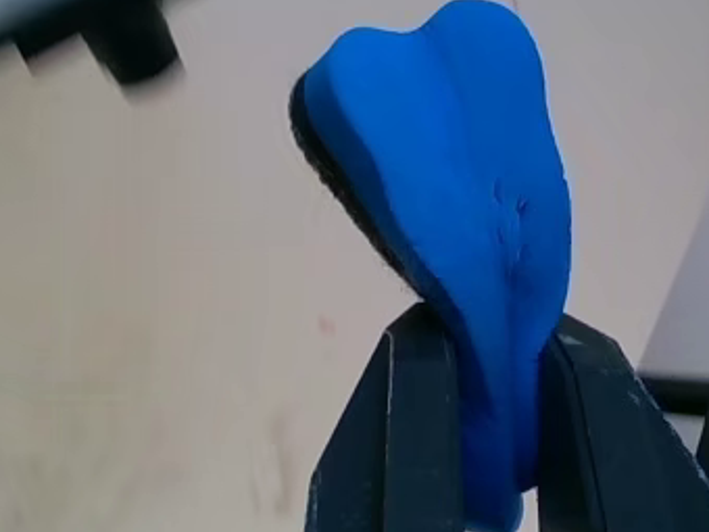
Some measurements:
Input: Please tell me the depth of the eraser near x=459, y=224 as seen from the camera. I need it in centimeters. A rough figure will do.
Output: 10 centimeters
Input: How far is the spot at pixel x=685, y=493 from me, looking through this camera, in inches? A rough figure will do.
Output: 3 inches
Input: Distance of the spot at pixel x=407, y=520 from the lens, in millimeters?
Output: 79 millimeters
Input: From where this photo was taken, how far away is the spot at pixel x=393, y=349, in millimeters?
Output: 104 millimeters
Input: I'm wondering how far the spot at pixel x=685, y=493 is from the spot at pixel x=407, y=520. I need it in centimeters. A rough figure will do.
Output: 3 centimeters
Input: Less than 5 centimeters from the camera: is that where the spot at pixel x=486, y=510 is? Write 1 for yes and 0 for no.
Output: 0
